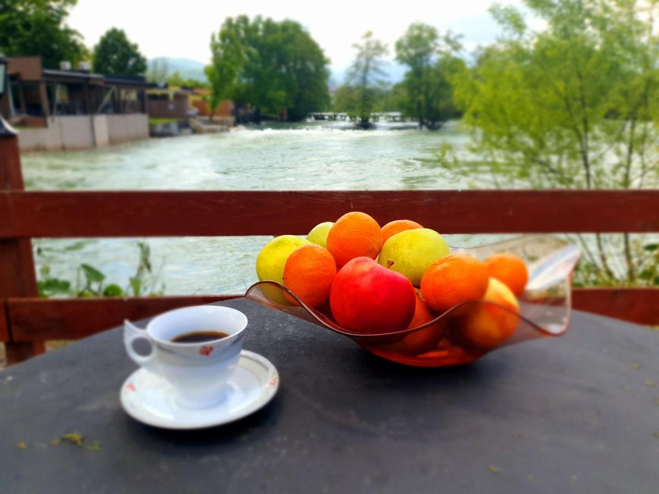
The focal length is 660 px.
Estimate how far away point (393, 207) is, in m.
0.781
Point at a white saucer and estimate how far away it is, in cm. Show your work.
Pixel: (173, 415)
Opposite edges: (123, 408), (279, 385)
Span in the image = sqrt((279 - 123)^2 + (408 - 385)^2) = 158 px
Real span: about 14.7 cm
Distance from the camera = focal length * real span / span in the image = 660 * 14.7 / 158 = 61.4 cm
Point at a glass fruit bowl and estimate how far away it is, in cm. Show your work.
Pixel: (464, 316)
Opposite edges: (247, 298), (569, 293)
Span in the image = sqrt((569 - 247)^2 + (298 - 293)^2) = 322 px
Real span: about 29.3 cm
Distance from the camera = focal length * real span / span in the image = 660 * 29.3 / 322 = 60.1 cm
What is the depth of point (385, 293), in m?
0.618
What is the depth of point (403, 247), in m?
0.681
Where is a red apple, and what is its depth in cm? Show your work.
Pixel: (372, 297)
Opposite edges: (332, 284), (414, 312)
Span in the image = sqrt((414 - 332)^2 + (312 - 284)^2) = 87 px
Real span: about 8.2 cm
Distance from the camera = focal length * real span / span in the image = 660 * 8.2 / 87 = 62.2 cm
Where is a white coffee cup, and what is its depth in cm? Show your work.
Pixel: (191, 358)
Opposite edges: (124, 342), (238, 358)
Span in the image = sqrt((238 - 124)^2 + (358 - 342)^2) = 115 px
Real span: about 10.5 cm
Distance from the camera = focal length * real span / span in the image = 660 * 10.5 / 115 = 60.3 cm
